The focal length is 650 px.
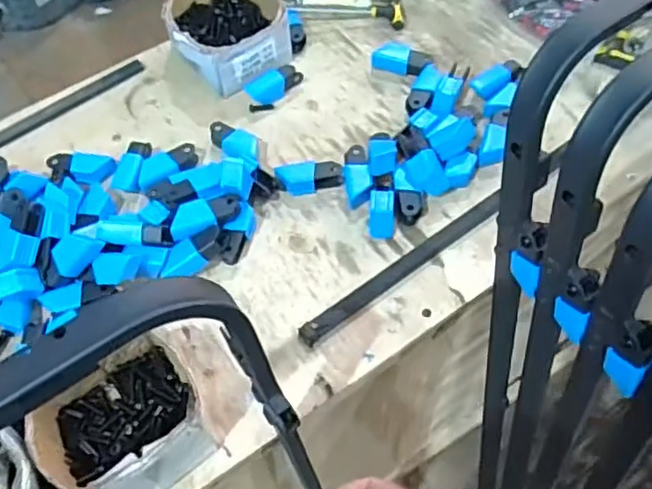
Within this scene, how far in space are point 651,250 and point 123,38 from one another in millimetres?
2216

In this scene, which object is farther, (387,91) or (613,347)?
(387,91)

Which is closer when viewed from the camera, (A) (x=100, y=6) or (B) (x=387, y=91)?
(B) (x=387, y=91)

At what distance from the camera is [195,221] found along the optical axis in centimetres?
76.8

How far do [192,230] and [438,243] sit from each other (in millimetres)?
294

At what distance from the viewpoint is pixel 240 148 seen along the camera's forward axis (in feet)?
2.787

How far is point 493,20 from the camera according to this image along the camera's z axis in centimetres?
104.1

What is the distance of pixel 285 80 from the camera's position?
36.76 inches

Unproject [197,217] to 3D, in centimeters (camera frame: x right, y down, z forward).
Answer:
(-15.3, -3.3, 77.0)

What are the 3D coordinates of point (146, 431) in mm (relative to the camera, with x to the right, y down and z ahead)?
(-183, 190, 656)

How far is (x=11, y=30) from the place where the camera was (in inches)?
89.36

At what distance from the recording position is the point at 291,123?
0.912 m

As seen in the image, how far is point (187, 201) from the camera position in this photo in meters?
0.778

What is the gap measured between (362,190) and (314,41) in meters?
0.326

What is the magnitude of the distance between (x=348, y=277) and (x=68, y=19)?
6.660ft

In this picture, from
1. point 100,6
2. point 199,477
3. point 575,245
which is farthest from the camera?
point 100,6

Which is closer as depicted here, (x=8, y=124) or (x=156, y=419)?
(x=156, y=419)

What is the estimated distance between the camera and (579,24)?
52.6cm

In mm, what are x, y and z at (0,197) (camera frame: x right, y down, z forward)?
(-387, -56, 762)

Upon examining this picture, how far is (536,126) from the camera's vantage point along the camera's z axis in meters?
0.553

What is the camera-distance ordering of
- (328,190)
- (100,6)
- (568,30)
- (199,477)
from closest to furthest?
(568,30), (199,477), (328,190), (100,6)

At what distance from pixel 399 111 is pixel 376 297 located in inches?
12.11

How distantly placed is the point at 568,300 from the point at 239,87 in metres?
0.550
